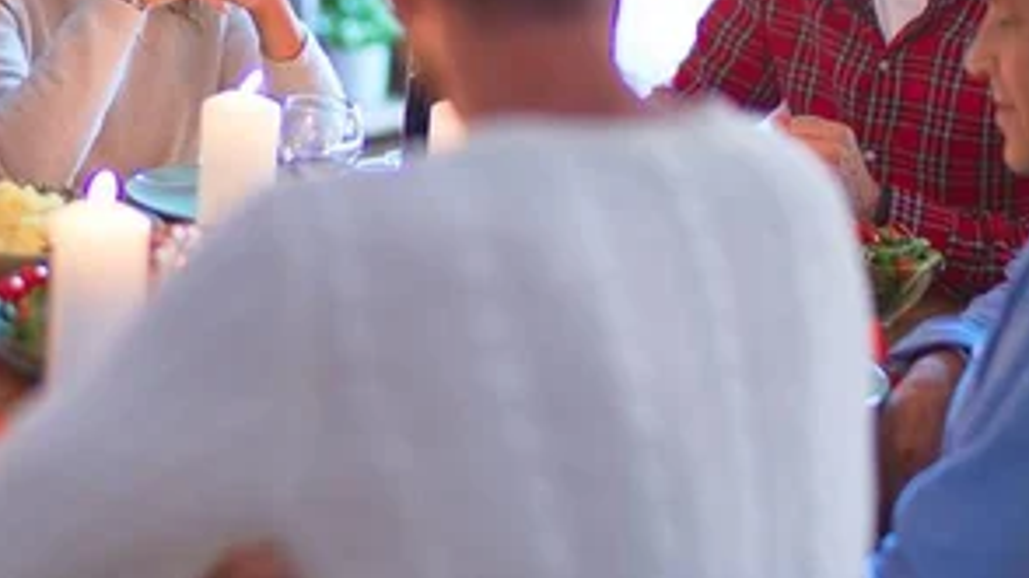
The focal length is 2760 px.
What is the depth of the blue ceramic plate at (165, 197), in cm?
262.1
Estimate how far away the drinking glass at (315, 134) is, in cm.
262.7
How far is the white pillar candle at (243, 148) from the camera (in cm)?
243.6
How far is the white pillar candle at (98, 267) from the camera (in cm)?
199.4
